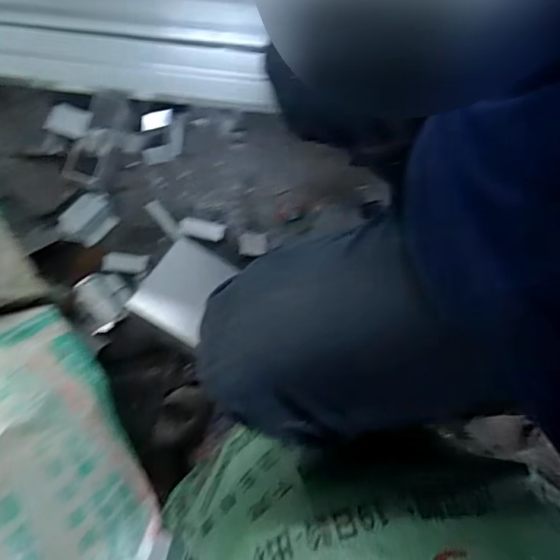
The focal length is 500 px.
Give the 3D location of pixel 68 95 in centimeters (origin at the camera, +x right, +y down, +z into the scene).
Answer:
(-37.0, -32.4, 84.2)

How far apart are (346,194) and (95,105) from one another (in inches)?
18.27

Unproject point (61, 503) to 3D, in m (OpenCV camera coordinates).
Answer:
(-0.226, 0.230, 0.524)

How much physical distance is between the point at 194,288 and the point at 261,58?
39.0 cm

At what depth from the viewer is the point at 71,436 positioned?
22.23 inches

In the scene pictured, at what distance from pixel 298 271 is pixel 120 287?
48.7cm

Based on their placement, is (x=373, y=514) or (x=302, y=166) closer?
(x=373, y=514)

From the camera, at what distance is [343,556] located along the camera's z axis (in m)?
0.43

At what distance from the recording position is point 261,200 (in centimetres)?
89.1

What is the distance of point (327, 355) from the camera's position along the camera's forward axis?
0.43 meters

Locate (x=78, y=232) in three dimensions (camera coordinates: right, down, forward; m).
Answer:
(-0.342, -0.080, 0.832)

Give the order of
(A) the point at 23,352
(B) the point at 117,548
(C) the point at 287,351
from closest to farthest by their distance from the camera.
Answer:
(C) the point at 287,351 < (B) the point at 117,548 < (A) the point at 23,352

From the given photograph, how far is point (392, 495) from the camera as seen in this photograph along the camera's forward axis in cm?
49.0

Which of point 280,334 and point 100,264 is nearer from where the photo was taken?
point 280,334

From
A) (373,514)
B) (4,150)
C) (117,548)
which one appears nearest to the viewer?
(373,514)

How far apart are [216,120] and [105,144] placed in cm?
19.9

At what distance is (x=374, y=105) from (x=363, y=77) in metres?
0.04

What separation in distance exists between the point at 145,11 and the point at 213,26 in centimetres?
11.8

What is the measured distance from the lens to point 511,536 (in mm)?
451

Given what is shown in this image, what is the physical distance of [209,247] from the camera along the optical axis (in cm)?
84.6

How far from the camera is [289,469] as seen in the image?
52.4cm

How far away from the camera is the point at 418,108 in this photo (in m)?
0.56

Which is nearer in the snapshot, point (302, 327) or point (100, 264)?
point (302, 327)
